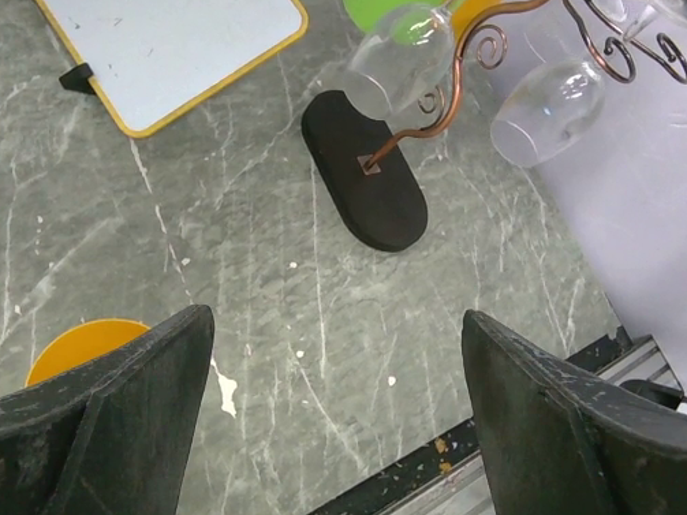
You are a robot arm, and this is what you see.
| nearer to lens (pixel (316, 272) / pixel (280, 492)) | pixel (280, 492) |
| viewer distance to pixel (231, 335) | 50.0 cm |
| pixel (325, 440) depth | 50.3 cm |
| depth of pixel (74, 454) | 7.9 cm |
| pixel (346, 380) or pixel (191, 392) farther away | pixel (346, 380) |
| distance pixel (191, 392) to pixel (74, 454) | 6.0 cm |
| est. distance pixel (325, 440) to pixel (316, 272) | 17.1 cm |
